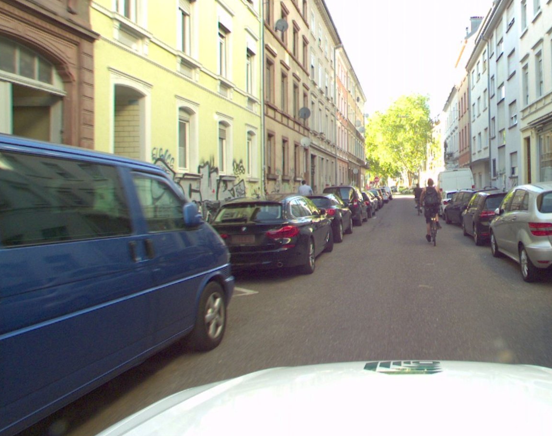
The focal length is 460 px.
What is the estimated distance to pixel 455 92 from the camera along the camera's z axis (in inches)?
1854

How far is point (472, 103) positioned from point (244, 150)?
1010 inches

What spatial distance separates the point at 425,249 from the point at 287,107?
50.5 feet

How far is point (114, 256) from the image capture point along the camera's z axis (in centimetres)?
354

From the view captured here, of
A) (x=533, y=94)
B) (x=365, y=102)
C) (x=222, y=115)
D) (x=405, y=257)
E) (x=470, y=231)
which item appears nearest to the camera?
(x=405, y=257)

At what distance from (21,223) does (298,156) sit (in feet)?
81.1

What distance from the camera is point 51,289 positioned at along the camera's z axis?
3.04 metres

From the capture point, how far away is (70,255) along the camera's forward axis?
125 inches

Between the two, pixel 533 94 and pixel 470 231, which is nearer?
pixel 470 231

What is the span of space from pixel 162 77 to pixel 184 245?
30.2 ft

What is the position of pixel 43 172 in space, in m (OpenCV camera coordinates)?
(-1.32, -0.28, 3.25)

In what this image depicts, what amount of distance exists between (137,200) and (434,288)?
4504 mm

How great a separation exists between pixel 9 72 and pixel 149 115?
3.69m

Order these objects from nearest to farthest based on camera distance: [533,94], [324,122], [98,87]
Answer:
[98,87] < [533,94] < [324,122]

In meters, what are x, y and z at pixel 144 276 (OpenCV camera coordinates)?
(-0.90, 0.42, 3.89)

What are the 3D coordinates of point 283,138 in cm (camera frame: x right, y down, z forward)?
(61, -395, 2387)

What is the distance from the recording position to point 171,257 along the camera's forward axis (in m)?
4.26

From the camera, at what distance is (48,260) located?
3.06 metres

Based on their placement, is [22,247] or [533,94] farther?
[533,94]

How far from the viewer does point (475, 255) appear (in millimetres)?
9748

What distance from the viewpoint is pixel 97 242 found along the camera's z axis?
11.3 feet

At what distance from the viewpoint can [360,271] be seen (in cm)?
847

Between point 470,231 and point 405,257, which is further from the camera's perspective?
point 470,231
